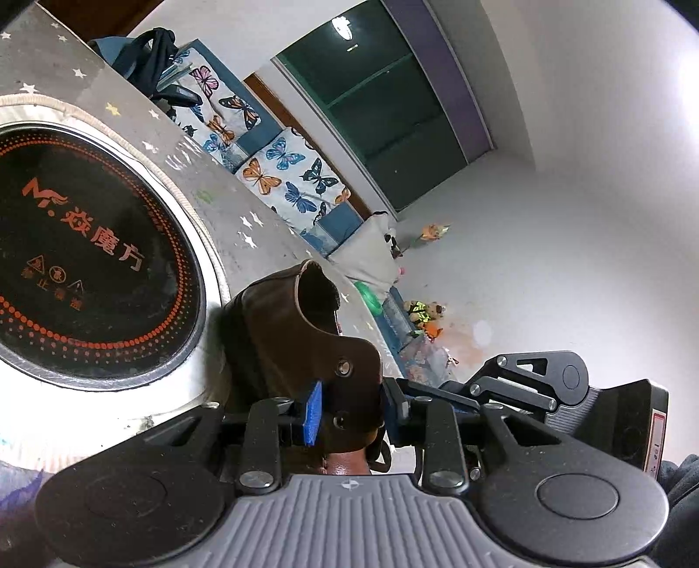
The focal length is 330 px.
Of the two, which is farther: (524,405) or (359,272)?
(359,272)

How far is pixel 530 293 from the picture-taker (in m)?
2.046

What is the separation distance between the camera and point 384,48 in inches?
77.83

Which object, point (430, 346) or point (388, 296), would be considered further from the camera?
point (388, 296)

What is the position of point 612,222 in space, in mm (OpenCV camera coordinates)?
(2036, -664, 1841)

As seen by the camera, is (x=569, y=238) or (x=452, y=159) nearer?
(x=569, y=238)

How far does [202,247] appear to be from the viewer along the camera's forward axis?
0.932 ft

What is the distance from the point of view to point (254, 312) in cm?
21.7

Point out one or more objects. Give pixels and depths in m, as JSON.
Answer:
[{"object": "round black cooktop", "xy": [88, 262], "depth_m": 0.149}, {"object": "butterfly-print sofa", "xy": [279, 175], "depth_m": 1.634}]

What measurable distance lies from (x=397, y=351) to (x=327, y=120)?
1.853m

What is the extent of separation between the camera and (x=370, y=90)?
224.4cm

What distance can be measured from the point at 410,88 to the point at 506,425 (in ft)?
9.751

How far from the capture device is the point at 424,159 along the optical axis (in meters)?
2.845

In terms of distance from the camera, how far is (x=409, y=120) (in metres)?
2.532

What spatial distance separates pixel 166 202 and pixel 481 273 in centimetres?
239.8

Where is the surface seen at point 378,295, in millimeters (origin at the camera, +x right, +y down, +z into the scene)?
(201, -91, 2352)

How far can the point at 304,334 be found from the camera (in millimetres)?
189

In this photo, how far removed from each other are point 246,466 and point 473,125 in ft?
11.164
